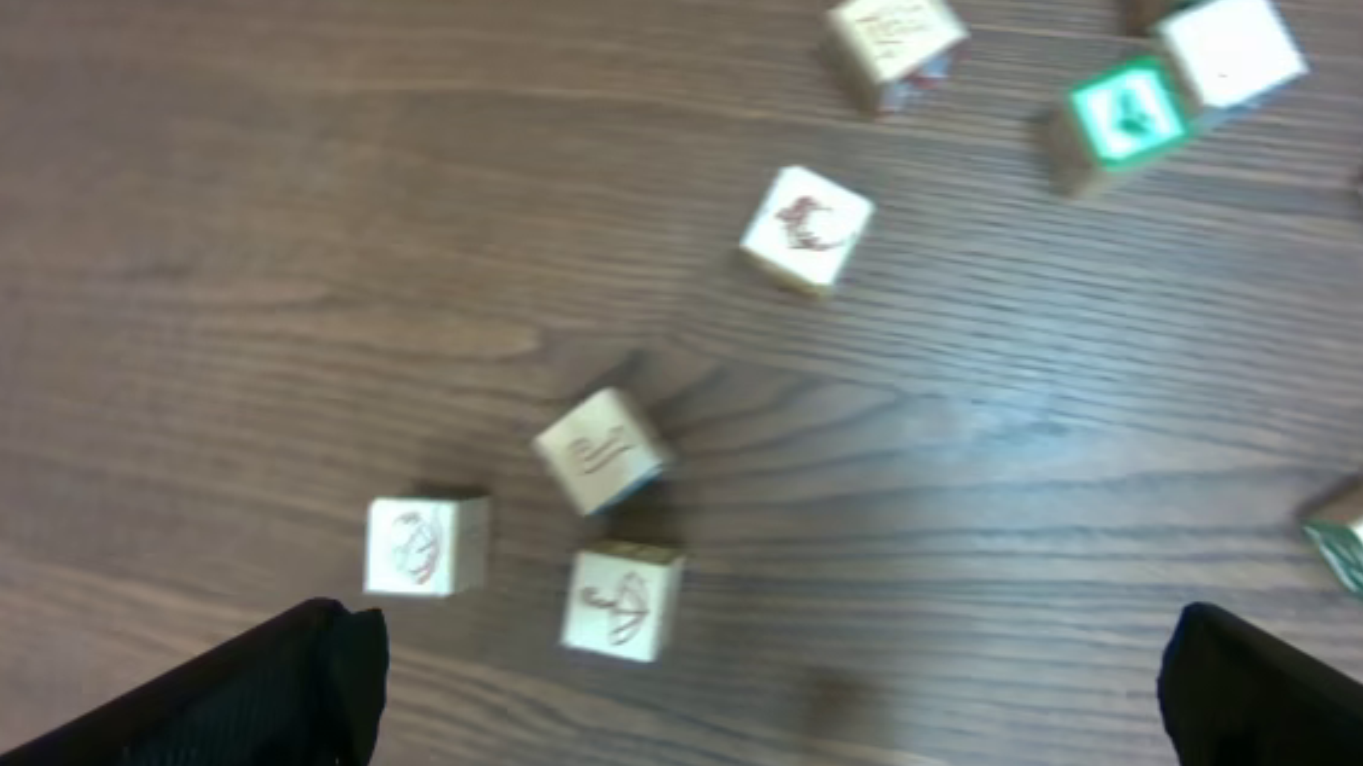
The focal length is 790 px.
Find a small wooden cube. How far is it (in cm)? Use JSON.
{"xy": [619, 619], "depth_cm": 24.4}
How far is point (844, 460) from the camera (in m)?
0.27
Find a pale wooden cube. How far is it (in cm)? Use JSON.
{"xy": [426, 542], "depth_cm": 25.3}
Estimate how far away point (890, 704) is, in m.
0.26
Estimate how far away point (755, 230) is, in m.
0.25
